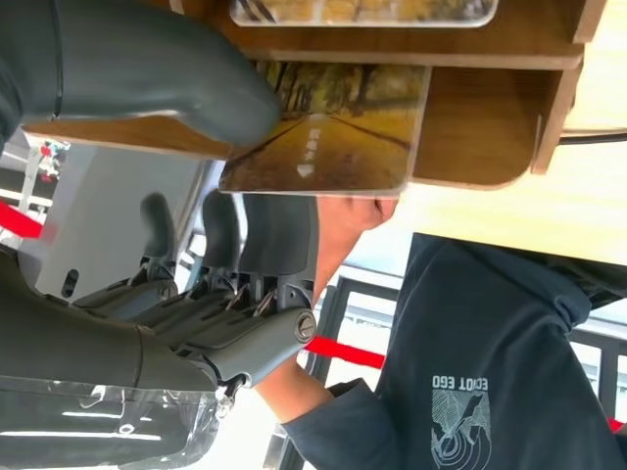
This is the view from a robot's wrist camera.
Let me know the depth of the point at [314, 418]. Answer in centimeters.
It's about 37.0 cm away.

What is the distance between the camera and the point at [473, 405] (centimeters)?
Approximately 38.4 cm.

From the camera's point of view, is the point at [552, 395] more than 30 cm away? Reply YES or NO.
YES

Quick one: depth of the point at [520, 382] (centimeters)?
Its depth is about 39.6 cm.

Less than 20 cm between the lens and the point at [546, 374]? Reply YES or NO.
NO

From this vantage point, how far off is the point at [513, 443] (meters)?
It's 0.377 m away.

